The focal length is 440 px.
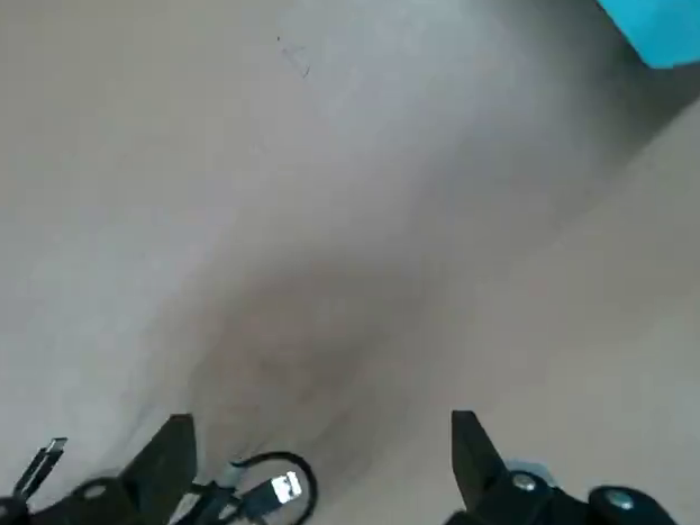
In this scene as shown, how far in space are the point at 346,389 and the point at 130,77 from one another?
27.4 cm

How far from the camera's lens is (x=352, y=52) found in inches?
11.44

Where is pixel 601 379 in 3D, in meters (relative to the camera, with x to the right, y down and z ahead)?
(0.194, 0.090, 0.332)

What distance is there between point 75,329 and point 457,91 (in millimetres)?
334

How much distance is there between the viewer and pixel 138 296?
0.328 meters

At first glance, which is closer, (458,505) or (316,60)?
(316,60)

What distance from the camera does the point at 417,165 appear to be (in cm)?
30.4

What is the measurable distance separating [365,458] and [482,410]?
10.1cm

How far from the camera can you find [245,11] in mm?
287

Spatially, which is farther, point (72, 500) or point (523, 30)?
point (523, 30)

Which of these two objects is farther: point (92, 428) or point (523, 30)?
point (92, 428)

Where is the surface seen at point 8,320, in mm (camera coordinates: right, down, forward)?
(-265, 45, 335)

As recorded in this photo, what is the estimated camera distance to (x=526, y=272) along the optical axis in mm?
317

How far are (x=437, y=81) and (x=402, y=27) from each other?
0.042 meters

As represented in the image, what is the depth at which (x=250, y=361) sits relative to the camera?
33.7 centimetres

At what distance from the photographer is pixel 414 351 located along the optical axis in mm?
332

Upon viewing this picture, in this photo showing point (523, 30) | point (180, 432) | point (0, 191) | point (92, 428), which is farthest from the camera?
point (92, 428)

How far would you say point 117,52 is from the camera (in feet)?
0.964

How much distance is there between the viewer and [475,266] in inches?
12.50

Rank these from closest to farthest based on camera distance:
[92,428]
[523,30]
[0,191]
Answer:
1. [523,30]
2. [0,191]
3. [92,428]

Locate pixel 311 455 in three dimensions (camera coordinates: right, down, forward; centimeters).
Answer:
(-3.1, 15.7, 35.1)

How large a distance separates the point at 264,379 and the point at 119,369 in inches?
4.52

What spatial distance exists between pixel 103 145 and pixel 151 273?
97 millimetres
